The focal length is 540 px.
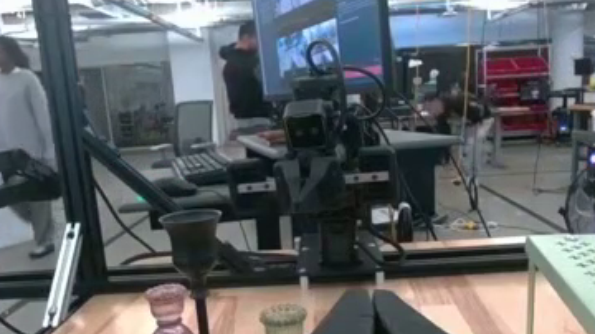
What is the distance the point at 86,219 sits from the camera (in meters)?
0.754

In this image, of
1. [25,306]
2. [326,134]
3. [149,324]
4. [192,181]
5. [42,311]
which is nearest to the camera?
[326,134]

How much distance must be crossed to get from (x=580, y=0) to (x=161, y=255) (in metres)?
4.909

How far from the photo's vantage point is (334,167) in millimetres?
576

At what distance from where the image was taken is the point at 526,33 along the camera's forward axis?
187.16 inches

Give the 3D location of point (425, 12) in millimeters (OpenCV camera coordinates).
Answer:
(1110, -1321, 4736)

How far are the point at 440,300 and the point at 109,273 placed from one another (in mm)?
476

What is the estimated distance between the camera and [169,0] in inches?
181.28

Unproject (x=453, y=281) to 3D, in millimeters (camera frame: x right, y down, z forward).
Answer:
(216, 158, 721)

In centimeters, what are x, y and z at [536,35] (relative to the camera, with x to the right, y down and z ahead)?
(210.3, -114.7, 475.3)

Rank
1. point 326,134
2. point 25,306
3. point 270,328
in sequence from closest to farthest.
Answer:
point 270,328 < point 326,134 < point 25,306

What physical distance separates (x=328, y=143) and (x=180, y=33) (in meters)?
4.231

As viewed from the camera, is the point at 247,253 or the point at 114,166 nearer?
the point at 114,166

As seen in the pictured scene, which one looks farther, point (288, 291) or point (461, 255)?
point (461, 255)

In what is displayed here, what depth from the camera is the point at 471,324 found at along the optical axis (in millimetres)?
585

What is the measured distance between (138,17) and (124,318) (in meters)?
4.263

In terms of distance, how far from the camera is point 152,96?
181.98 inches

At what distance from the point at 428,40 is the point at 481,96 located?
26.40 inches

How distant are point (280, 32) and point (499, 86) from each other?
149.59 inches

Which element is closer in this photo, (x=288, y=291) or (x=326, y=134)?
(x=326, y=134)

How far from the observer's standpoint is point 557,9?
185.73 inches

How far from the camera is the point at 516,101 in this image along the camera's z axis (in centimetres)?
473.4

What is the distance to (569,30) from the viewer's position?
4.730 meters
